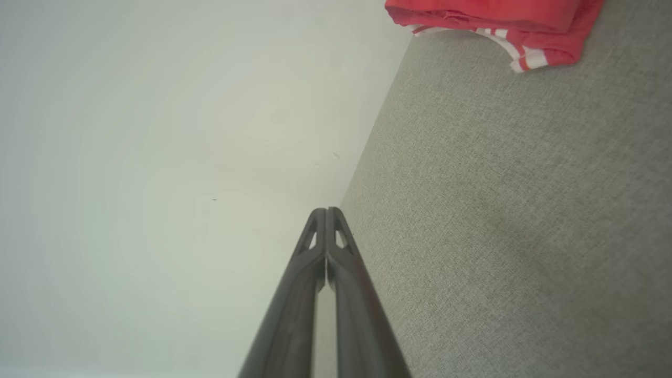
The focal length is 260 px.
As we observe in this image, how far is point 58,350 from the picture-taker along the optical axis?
0.631 m

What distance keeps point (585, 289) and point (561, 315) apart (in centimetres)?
1.8

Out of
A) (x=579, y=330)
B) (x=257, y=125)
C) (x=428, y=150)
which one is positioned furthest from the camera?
(x=257, y=125)

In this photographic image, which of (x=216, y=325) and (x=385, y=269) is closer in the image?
(x=385, y=269)

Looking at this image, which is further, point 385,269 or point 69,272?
point 69,272

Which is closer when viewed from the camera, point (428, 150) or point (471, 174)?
point (471, 174)

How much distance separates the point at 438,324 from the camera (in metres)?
0.200

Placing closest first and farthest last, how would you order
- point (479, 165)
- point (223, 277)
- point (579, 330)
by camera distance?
point (579, 330) < point (479, 165) < point (223, 277)

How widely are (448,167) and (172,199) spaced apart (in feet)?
1.858

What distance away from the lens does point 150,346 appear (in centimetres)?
71.3

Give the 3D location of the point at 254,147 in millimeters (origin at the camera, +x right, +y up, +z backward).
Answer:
(-171, 127, -543)

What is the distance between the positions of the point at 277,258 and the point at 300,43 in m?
0.491

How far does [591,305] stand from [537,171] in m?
0.077

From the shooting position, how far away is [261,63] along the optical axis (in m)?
0.474

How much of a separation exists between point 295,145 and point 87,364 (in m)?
0.832

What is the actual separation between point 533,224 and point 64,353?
1037mm

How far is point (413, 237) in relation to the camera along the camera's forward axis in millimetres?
255

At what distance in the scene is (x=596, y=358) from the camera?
0.110 metres

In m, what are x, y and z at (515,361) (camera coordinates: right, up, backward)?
(0.102, -0.087, -0.141)

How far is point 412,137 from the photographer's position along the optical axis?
0.313 meters

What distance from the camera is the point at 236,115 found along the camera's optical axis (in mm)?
511

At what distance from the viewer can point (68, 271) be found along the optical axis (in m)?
0.572

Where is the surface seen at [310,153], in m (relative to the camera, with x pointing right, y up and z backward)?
(-0.056, 0.120, -0.559)
